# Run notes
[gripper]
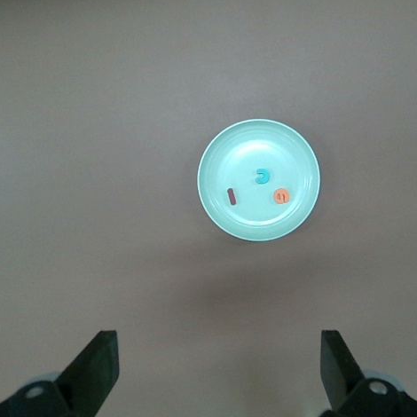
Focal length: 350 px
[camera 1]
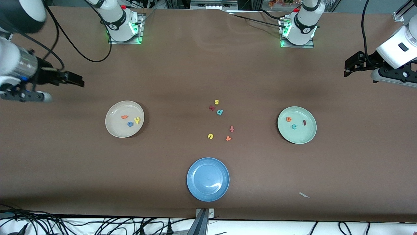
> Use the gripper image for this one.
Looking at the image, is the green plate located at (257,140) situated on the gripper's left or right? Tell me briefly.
Easy: right.
